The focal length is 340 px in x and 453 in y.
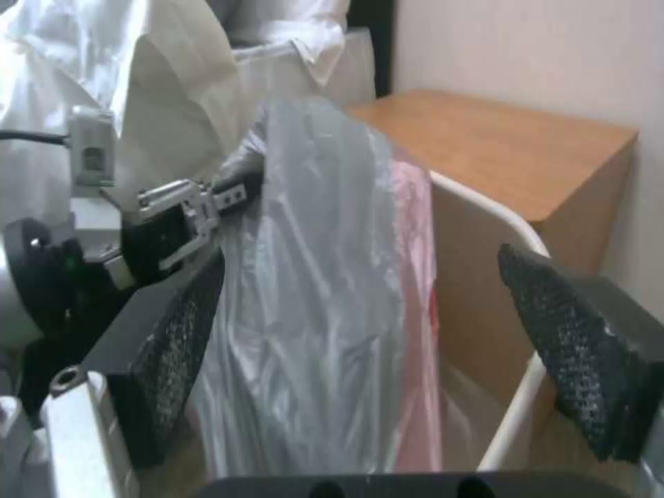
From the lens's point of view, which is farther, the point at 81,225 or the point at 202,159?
the point at 202,159

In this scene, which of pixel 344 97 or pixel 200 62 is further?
pixel 344 97

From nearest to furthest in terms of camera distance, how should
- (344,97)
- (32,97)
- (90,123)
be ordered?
1. (90,123)
2. (32,97)
3. (344,97)

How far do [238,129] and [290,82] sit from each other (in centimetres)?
10.2

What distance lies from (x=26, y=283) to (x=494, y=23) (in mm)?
700

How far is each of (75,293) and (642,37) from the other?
2.262 feet

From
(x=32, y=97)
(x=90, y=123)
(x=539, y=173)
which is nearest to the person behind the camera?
(x=90, y=123)

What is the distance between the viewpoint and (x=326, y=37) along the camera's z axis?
46.7 centimetres

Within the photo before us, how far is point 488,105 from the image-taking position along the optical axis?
2.066ft

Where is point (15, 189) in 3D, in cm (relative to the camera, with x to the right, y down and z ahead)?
(-27.4, -3.8, 28.7)

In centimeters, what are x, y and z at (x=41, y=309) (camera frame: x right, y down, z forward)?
(-17.8, 2.8, 20.2)

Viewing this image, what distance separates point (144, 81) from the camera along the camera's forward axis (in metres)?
0.278

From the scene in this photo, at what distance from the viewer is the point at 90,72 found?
0.949 ft

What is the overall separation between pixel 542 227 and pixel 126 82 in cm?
39.8

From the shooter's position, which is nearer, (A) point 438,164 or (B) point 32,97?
(B) point 32,97

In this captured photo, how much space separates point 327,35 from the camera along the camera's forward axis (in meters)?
0.468

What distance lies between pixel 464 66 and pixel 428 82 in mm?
87

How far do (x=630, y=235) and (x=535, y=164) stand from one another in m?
0.260

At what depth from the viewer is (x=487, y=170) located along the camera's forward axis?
0.413 metres

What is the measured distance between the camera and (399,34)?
0.762 metres

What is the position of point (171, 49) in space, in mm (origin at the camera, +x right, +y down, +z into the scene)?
(-138, -127, 284)

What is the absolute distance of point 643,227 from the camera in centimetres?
51.8

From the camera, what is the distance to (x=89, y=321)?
0.754 feet
